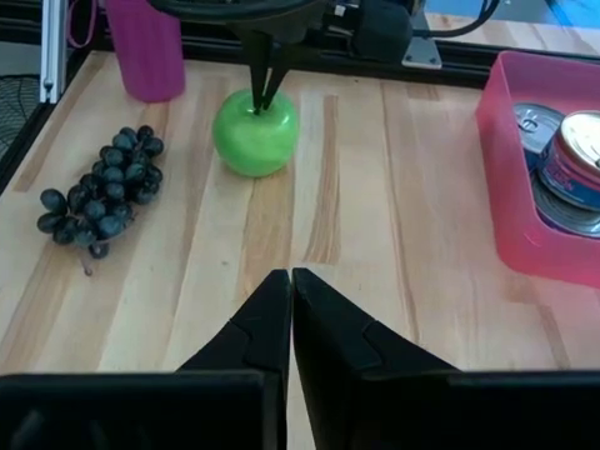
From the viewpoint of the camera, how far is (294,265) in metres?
0.350

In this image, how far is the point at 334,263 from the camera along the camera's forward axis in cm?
35.7

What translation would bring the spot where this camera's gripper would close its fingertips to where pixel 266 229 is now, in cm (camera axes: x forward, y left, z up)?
(25.8, 3.0, 1.4)

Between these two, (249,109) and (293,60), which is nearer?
(293,60)

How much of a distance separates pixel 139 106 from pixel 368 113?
0.263 meters

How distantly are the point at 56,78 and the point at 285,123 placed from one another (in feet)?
0.912

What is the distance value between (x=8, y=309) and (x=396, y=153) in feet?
1.282

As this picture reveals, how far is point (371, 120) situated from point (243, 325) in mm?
436

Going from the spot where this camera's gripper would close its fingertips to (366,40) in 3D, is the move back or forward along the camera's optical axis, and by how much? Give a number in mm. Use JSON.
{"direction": "forward", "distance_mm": 178}

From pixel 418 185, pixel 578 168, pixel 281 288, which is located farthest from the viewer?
pixel 418 185

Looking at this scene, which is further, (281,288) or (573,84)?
(573,84)

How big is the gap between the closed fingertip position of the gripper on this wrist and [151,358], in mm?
222

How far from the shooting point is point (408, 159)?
1.459ft

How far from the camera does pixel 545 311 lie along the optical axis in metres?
0.357

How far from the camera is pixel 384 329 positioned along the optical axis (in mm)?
74

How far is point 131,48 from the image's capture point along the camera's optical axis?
39.3cm

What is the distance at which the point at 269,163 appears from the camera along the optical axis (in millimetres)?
367

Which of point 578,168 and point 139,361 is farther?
point 578,168

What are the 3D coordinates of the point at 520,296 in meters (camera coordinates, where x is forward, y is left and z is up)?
(0.362, -0.185, -0.061)

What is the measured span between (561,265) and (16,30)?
0.653 metres

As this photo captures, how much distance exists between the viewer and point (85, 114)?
425mm

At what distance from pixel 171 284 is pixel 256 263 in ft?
0.239

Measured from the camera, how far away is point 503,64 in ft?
1.552

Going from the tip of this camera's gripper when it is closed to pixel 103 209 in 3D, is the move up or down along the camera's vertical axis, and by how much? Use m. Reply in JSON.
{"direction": "up", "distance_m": 0.030}

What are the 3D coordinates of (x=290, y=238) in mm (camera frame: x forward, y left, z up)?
(366, 9, -12)

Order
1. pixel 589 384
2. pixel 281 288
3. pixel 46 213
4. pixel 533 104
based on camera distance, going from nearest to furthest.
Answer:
pixel 589 384, pixel 281 288, pixel 46 213, pixel 533 104

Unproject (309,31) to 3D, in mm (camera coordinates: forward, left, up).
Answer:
(297, -6, 141)
